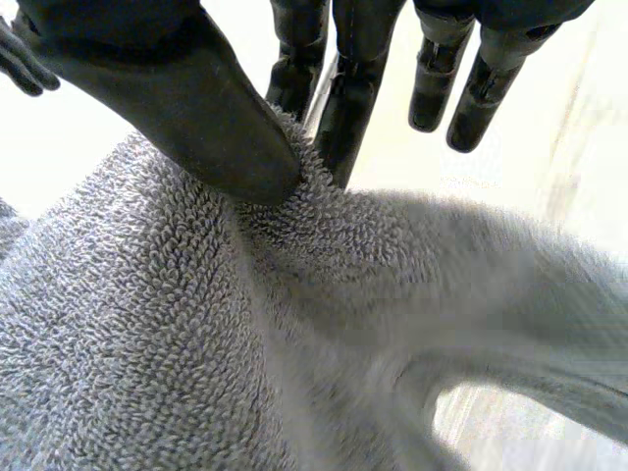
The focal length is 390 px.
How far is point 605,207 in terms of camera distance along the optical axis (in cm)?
50.0

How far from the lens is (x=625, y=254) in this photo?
0.470 meters

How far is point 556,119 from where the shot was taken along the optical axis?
554 millimetres

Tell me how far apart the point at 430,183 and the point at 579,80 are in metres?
0.251

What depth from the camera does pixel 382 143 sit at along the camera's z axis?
2.389 ft

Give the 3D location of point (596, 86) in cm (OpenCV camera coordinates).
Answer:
(39.8, -20.3, 53.4)

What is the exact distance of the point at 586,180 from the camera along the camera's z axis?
520 mm

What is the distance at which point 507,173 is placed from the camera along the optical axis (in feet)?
1.928

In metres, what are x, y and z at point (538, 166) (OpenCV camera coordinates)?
(0.333, -0.097, 0.562)

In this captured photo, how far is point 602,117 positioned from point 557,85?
77 millimetres

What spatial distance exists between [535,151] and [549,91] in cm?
9.0

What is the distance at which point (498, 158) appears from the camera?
0.599 meters

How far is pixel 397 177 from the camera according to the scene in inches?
27.75

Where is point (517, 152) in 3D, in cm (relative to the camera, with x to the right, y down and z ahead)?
(31.3, -12.1, 58.2)

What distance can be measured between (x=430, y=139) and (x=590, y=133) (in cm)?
23.5

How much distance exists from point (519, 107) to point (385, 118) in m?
0.230

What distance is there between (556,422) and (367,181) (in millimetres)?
469

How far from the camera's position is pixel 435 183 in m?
0.663
